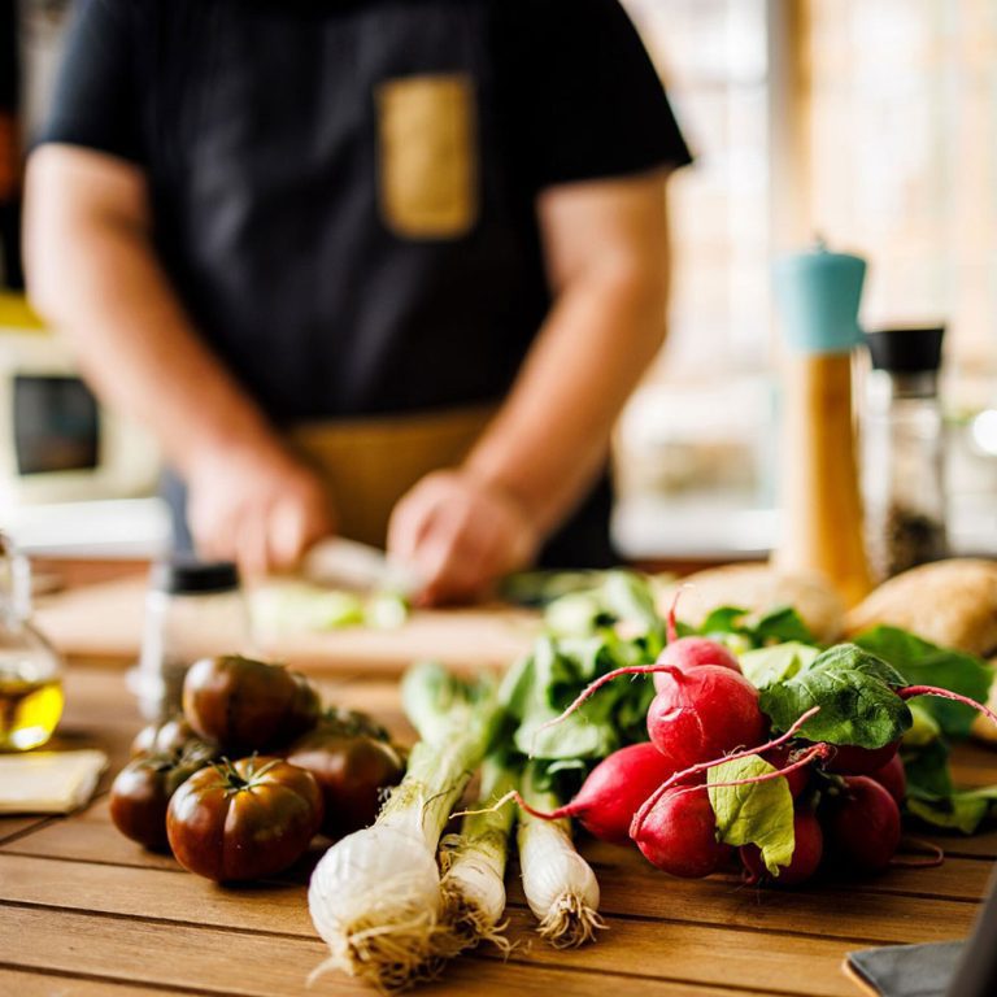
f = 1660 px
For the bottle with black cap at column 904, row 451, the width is 1.9 inches.
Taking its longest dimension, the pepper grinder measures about 8.3 inches.
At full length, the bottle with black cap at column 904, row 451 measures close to 5.7 inches.
